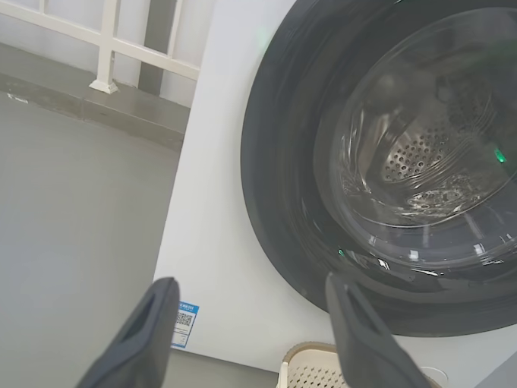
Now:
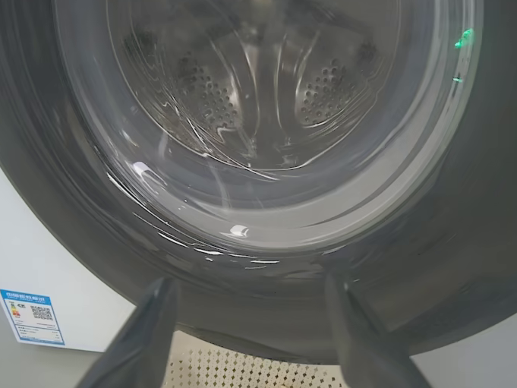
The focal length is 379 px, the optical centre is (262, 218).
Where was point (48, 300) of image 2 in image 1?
[196, 309]
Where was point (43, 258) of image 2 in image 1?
[212, 274]
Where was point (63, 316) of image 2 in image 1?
[198, 324]
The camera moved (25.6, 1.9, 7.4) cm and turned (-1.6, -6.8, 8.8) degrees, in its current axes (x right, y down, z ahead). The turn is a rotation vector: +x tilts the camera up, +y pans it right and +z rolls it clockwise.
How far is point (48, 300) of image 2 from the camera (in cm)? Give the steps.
In image 1: (196, 309)
Lens distortion: small
Corrected for the turn = (196, 309) rotated by (1.6, 6.8, -8.8) degrees = (255, 302)
Parallax in x = 255 − 48 = 207 px
Pixels from centre = 255 − 262 = -7 px
Depth = (focal length × move right − pixels from centre × move ahead) / parallax = (379 × 25.6 − (-7) × 7.4) / 207 = (9702.4 − (-51.8)) / 207 = 9754.2 / 207 = 47.1 cm
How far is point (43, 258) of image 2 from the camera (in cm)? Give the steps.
In image 1: (212, 274)
Lens distortion: small
Corrected for the turn = (212, 274) rotated by (1.6, 6.8, -8.8) degrees = (265, 266)
Parallax in x = 265 − 43 = 222 px
Pixels from centre = 265 − 262 = 3 px
Depth = (focal length × move right − pixels from centre × move ahead) / parallax = (379 × 25.6 − 3 × 7.4) / 222 = (9702.4 − 22.2) / 222 = 9680.2 / 222 = 43.6 cm
